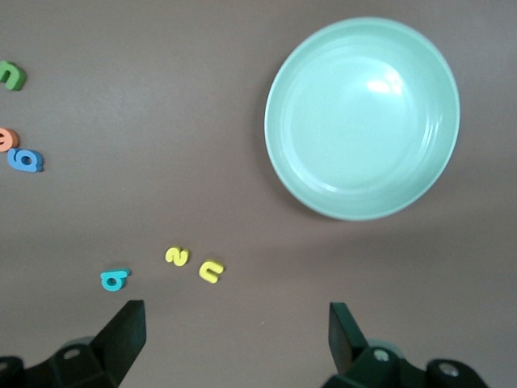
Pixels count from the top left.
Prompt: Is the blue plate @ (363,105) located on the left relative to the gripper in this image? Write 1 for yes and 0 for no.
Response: 0

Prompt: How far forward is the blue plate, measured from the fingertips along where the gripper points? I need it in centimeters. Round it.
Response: 19 centimeters.

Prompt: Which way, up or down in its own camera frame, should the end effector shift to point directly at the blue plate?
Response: Up.

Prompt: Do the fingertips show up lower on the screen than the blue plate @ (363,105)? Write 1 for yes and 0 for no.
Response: 1.

